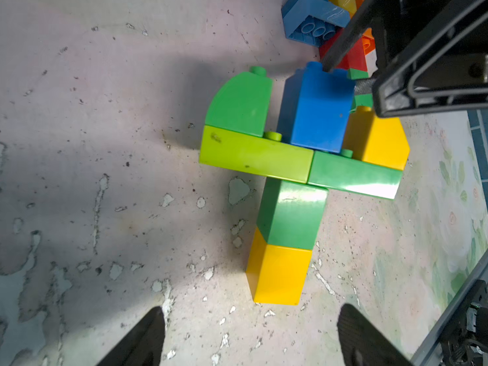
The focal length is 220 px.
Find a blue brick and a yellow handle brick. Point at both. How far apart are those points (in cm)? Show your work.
Blue brick: pixel (317, 111), depth ≈ 12.2 cm
Yellow handle brick: pixel (280, 272), depth ≈ 13.9 cm
Difference across the image ≈ 9.2 cm
Depth difference = 13.9 - 12.2 = 1.7 cm
Distance = √(difference across the image² + depth difference²) = √(9.2² + 1.7²) = 9.4 cm
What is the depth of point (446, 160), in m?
0.400
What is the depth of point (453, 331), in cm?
32.3
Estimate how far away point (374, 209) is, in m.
0.267
